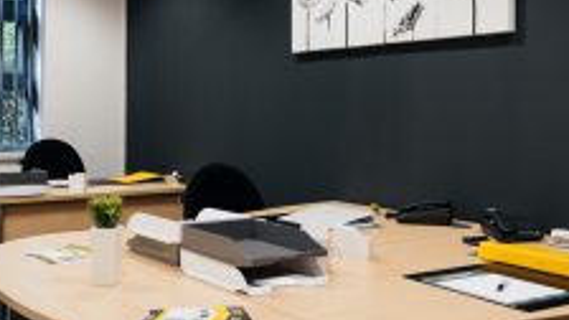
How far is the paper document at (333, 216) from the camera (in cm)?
270.9
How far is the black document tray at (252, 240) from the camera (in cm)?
182.5
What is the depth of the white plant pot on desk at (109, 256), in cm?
173.5
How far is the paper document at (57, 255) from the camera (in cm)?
206.4
